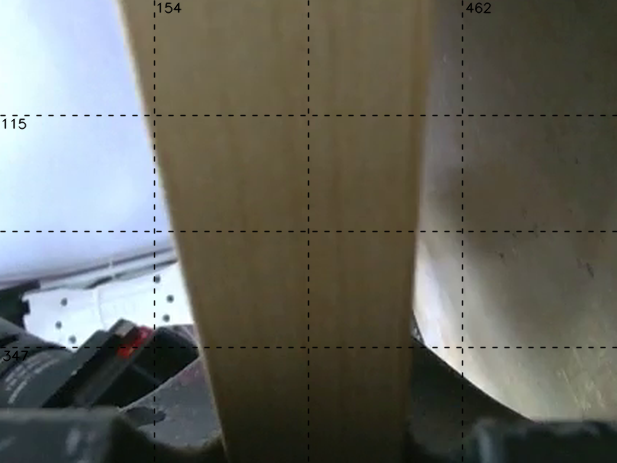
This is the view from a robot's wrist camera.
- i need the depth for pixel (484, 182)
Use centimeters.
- Pixel (484, 182) sits 18.2 centimetres from the camera.
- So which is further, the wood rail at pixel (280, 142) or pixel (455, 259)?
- Of the wood rail at pixel (280, 142) and pixel (455, 259), the camera is farther from pixel (455, 259).
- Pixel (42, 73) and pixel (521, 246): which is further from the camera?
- Ranking pixel (42, 73) and pixel (521, 246) by depth, the farther comes out as pixel (42, 73).
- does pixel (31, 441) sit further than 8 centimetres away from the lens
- no
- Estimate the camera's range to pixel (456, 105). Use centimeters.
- The photo places pixel (456, 105) at a depth of 18.5 centimetres.
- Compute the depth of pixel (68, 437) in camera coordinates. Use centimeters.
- The camera is separated from pixel (68, 437) by 3.5 centimetres.
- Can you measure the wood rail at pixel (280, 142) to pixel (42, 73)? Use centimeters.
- A straight line from the wood rail at pixel (280, 142) to pixel (42, 73) would be 77.2 centimetres long.
